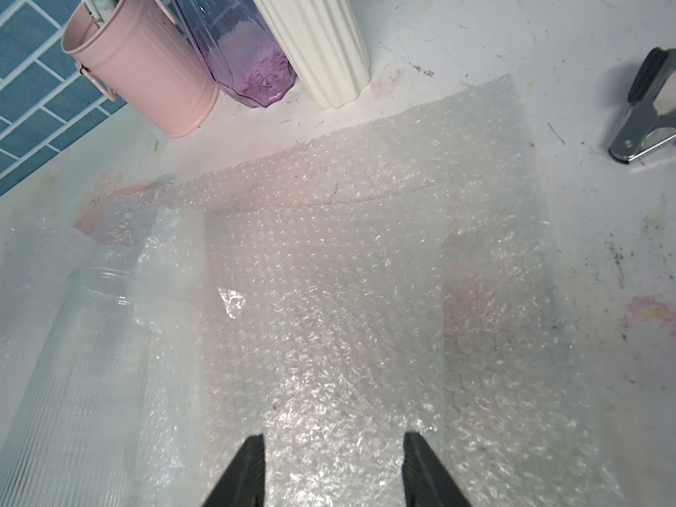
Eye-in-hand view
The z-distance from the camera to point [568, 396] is 167 mm.
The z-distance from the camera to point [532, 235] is 198 mm.
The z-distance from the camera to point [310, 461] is 200 mm.
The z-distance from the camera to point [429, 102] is 262 mm.
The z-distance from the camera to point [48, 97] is 470 mm.
